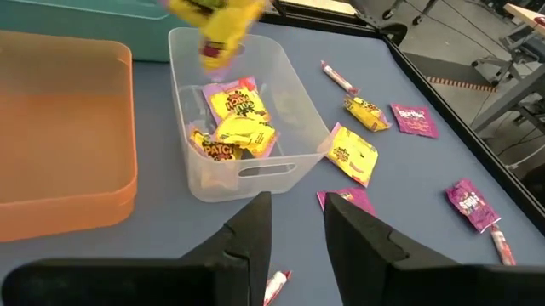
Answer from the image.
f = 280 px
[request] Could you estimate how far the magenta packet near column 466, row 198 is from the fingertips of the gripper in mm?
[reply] 400 mm.
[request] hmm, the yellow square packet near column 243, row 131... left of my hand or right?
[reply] Left.
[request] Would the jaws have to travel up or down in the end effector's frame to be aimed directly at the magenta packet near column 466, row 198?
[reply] Down.
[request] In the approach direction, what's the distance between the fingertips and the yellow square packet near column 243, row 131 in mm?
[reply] 199 mm.
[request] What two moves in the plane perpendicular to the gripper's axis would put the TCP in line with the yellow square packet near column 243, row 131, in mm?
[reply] 45 mm left and 27 mm down.
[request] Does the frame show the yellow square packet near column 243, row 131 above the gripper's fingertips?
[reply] Yes.
